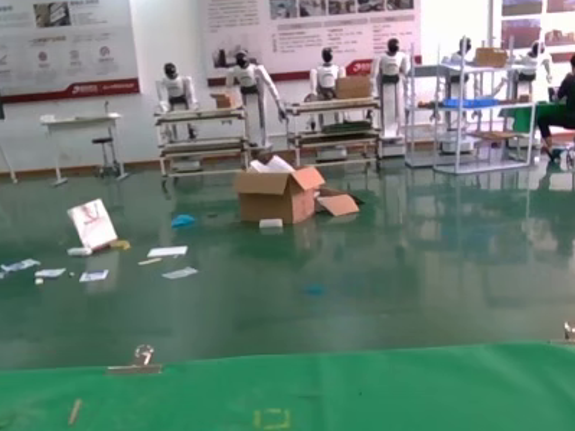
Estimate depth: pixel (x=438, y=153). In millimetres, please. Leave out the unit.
6752
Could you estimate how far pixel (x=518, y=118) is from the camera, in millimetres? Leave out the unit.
6201
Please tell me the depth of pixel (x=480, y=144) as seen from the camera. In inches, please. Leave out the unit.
276.8
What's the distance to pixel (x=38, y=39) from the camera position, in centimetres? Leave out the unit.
637.5
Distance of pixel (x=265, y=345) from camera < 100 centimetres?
Nope
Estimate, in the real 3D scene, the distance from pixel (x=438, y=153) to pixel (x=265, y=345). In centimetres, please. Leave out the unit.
480.2
